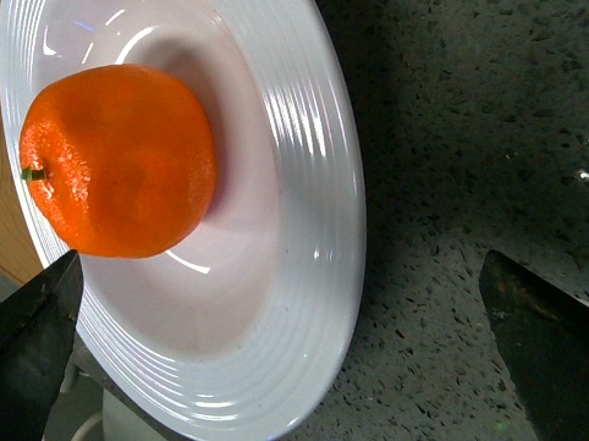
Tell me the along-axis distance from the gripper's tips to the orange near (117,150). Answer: Estimated 2.3 in.
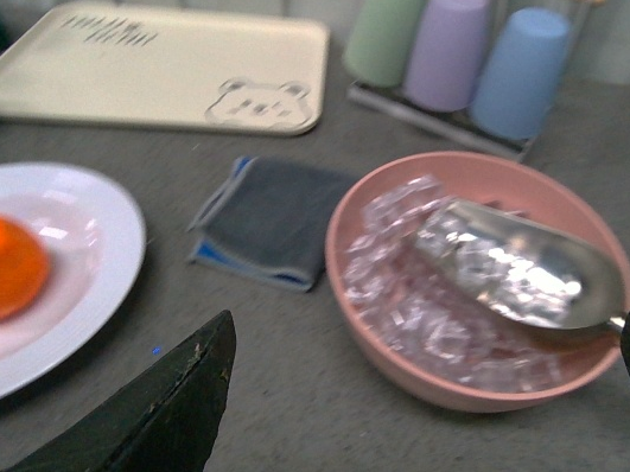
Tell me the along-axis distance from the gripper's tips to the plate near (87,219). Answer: Estimated 10.4 in.
